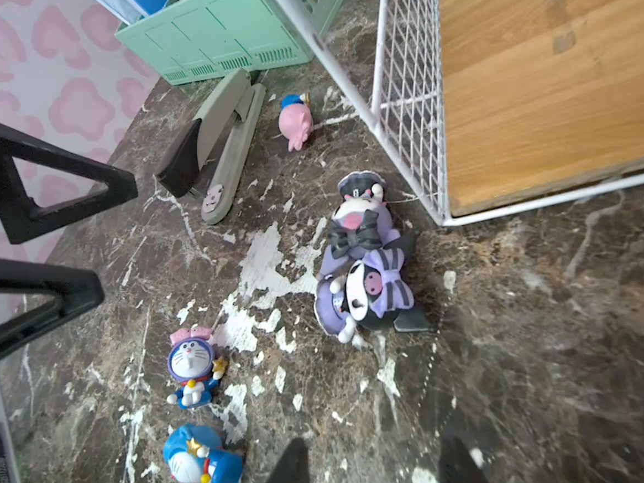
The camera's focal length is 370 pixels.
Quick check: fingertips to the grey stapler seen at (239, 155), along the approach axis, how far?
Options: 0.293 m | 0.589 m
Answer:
0.293 m
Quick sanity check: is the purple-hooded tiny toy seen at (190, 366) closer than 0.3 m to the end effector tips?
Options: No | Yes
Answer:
Yes
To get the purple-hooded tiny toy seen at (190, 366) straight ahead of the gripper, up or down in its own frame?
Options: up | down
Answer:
down
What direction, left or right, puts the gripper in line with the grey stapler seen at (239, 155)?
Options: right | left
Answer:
left
